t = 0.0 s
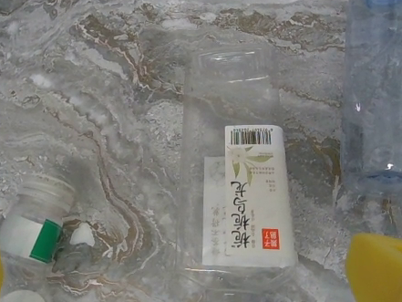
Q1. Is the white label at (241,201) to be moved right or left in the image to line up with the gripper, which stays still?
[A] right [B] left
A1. [B]

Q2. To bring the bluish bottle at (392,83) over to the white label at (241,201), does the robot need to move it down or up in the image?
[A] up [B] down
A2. [B]

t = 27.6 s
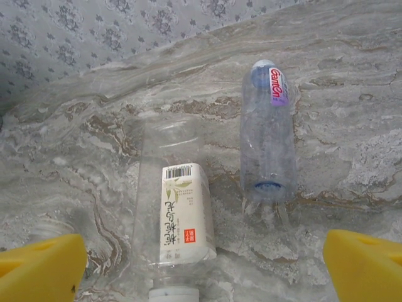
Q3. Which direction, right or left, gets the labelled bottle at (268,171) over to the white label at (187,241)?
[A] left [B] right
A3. [A]

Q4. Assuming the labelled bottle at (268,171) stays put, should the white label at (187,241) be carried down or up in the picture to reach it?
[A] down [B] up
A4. [B]

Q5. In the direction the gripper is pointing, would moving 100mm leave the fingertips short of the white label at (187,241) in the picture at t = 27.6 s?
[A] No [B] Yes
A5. [A]

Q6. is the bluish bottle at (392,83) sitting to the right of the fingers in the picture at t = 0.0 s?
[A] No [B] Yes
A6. [B]

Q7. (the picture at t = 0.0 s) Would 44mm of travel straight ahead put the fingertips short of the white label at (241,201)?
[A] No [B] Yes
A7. [B]

